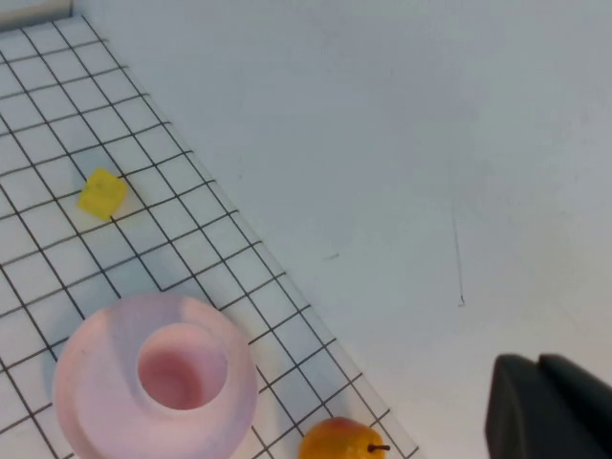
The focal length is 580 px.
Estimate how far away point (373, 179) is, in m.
0.510
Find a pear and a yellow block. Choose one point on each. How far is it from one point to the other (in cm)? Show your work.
Pear: pixel (337, 443), depth: about 53.7 cm
Yellow block: pixel (101, 194), depth: about 62.1 cm
Gap across the image: about 34.1 cm
Depth gap = 62.1 - 53.7 = 8.4 cm
Total distance = sqrt(gap across the image^2 + depth gap^2) = sqrt(34.1^2 + 8.4^2) = 35.1 cm
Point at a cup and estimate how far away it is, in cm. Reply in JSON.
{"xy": [180, 367], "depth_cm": 54.5}
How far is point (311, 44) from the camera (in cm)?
50.4
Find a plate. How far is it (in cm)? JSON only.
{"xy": [81, 374], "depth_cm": 53.8}
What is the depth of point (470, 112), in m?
0.415
